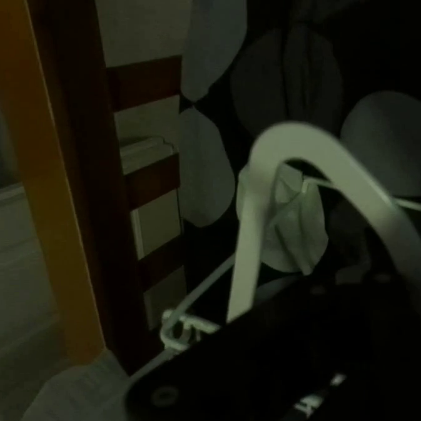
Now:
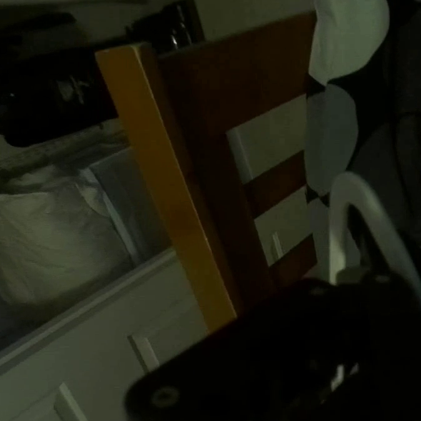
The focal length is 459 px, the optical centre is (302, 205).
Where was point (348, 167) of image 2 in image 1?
[226, 73]
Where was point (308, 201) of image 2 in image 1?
[181, 110]
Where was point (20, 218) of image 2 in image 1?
out of view
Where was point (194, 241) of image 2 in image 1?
[34, 110]
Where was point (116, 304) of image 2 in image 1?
out of view
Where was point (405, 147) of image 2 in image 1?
[291, 56]
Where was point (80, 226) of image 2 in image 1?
out of view
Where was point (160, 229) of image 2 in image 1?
out of view
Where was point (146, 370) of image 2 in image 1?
out of view
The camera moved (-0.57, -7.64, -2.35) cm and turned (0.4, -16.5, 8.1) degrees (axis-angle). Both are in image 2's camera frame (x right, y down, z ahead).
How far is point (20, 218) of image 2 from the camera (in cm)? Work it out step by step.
In image 1: out of view, so can't triangulate
Estimated depth ≈ 127.2 cm
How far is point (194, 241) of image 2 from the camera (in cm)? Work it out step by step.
In image 1: (34, 110)
Lens distortion: small
With the camera's turn undone = (34, 110) rotated by (-0.4, 16.5, -8.1) degrees = (180, 150)
Disparity in y = 150 − 241 = -91 px
Pixels from centre = 150 − 205 = -55 px
Depth = (focal length × move down − pixels from centre × move ahead) / disparity = (459 × (-7.64) − (-55) × (-2.35)) / (-91) = (-3506.76 − 129.25) / (-91) = -3636.01 / (-91) = 40.0 cm
